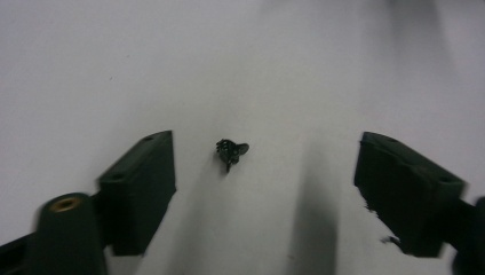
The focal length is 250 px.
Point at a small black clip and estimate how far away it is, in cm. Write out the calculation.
Location: (231, 150)
Endpoints: (219, 142), (238, 159)
Apparent span = √((238 − 219)² + (159 − 142)²) = 25 px
True span ≈ 1.2 cm
Depth = focal length × true span ÷ apparent span = 250 × 1.2 ÷ 25 = 12.0 cm
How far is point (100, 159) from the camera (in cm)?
12.5
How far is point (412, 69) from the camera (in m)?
0.16
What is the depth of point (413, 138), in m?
0.14
